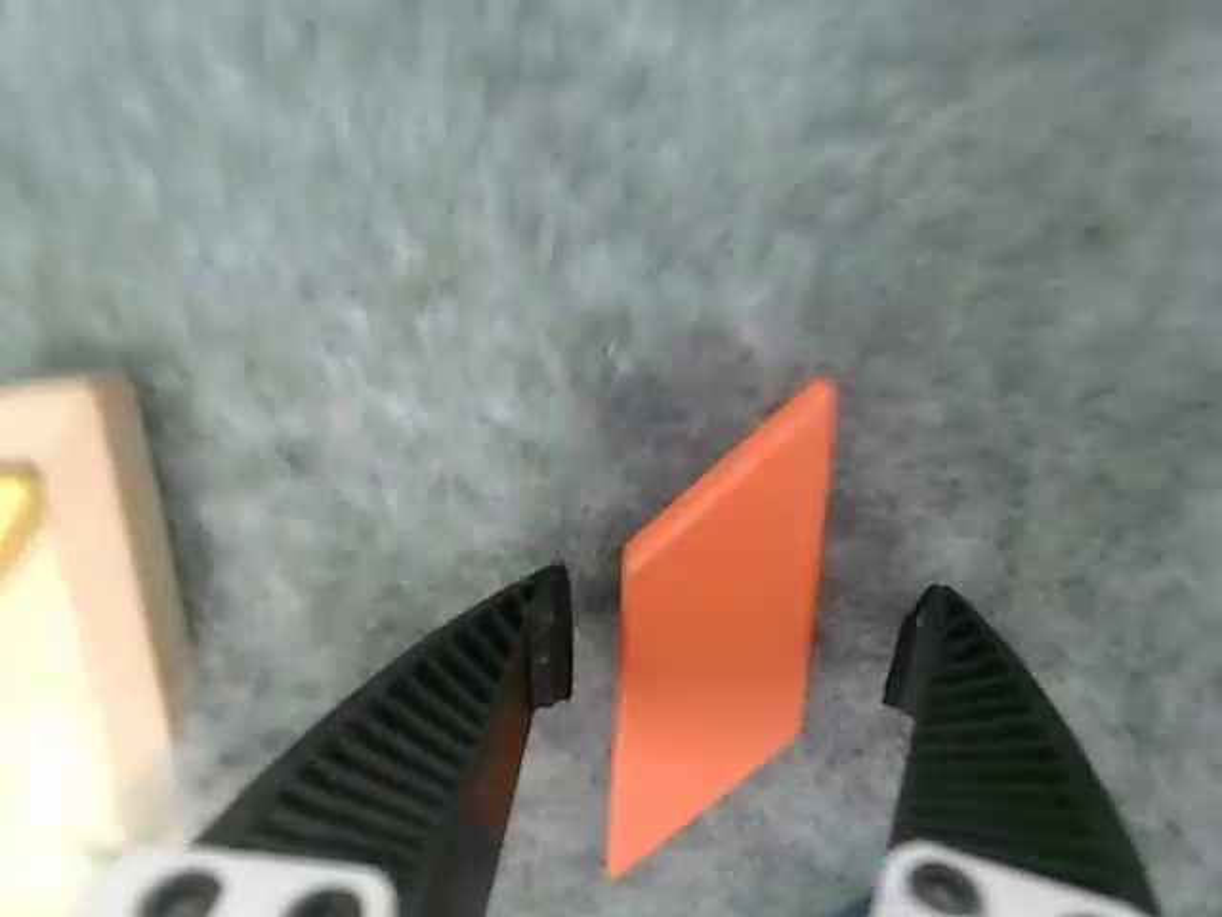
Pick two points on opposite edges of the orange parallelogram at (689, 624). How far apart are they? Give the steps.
Real span ≈ 2.6 cm
Opposite edges: (622, 617), (812, 638)
Span in the image = √((812 - 622)² + (638 - 617)²) = 191 px
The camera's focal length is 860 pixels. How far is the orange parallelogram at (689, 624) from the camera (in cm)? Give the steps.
Depth = focal length × real span / span in the image = 860 × 2.6 / 191 = 11.7 cm
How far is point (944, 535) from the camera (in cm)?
12.1
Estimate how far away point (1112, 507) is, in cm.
12.1
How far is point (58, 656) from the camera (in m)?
0.121
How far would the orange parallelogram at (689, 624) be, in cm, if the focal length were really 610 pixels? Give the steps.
Depth = focal length × real span / span in the image = 610 × 2.6 / 191 = 8.3 cm
